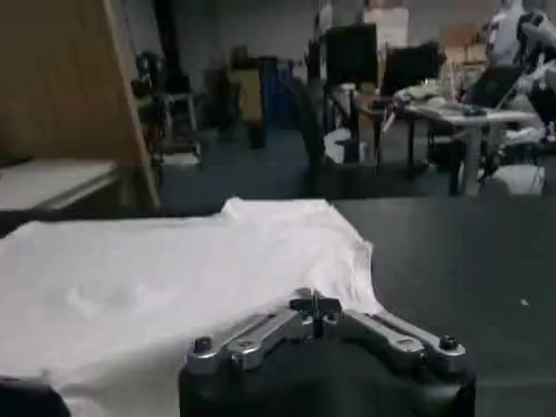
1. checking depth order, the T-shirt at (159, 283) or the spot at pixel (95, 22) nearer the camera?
the T-shirt at (159, 283)
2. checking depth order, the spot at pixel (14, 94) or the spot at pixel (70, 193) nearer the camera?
the spot at pixel (70, 193)
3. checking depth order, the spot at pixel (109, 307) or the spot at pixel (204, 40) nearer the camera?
the spot at pixel (109, 307)
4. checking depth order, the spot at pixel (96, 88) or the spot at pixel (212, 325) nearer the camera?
the spot at pixel (212, 325)
